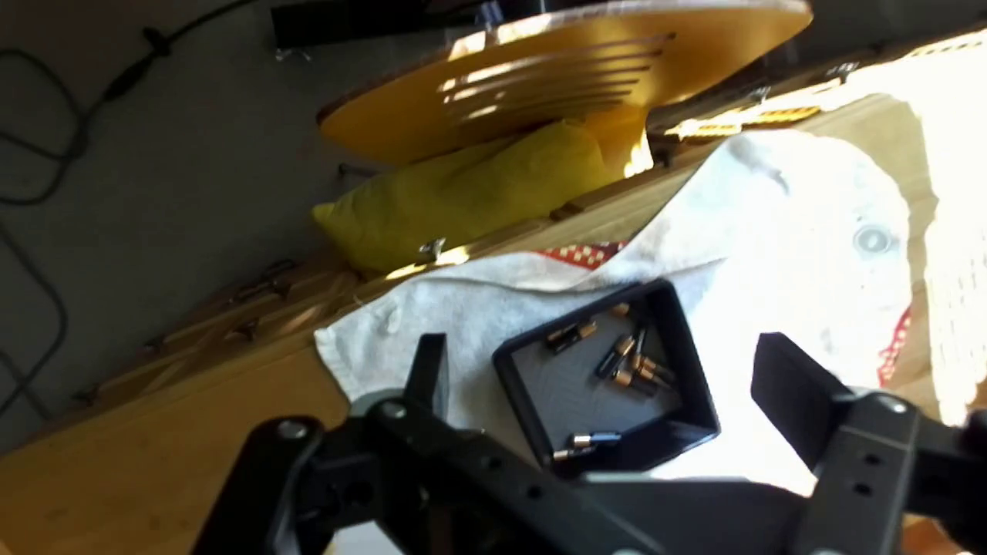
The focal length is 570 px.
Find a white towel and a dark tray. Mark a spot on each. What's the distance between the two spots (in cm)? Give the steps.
White towel: at (776, 240), depth ≈ 52.5 cm
Dark tray: at (567, 403), depth ≈ 54.8 cm
Offset in the image plane ≈ 24.7 cm
Depth offset = 54.8 - 52.5 = 2.3 cm
Straight-line distance = sqrt(offset in the image plane^2 + depth offset^2) = sqrt(24.7^2 + 2.3^2) = 24.8 cm
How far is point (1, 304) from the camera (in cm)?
119.8
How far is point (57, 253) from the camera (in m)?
1.18
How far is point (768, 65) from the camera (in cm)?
118.1
